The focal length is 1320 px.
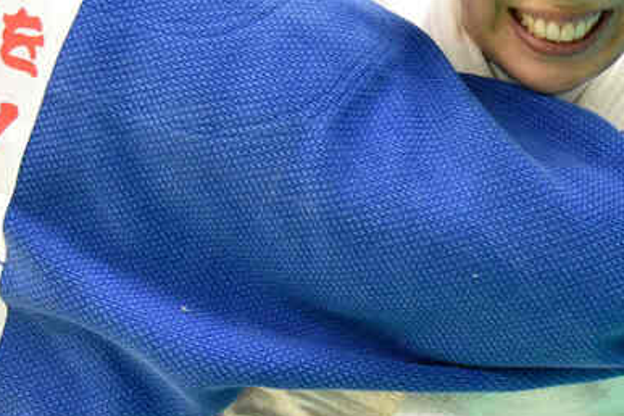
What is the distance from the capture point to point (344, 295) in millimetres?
755

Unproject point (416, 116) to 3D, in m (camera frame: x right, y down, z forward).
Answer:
(0.06, -0.05, 0.76)

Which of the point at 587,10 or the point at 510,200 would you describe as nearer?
the point at 510,200

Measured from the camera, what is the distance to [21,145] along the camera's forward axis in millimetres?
784

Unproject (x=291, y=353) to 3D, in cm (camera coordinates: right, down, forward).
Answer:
(-1, 8, 77)

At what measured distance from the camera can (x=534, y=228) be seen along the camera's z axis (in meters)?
0.74

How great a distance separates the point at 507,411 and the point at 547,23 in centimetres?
26

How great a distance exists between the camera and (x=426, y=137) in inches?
29.6

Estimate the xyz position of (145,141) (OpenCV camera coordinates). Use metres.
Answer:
(-0.09, -0.04, 0.76)

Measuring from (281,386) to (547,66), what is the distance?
299 millimetres

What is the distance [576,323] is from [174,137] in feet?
0.83

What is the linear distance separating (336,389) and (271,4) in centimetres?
24

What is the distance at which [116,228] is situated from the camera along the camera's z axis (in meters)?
0.78

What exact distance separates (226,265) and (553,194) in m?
0.19

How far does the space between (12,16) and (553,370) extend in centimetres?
39

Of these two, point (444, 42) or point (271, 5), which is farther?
point (444, 42)

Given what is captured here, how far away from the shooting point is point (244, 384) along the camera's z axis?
0.78 meters

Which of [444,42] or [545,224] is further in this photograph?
[444,42]

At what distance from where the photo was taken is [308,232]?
74 cm

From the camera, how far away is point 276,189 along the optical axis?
0.74 m

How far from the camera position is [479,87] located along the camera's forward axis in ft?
2.75
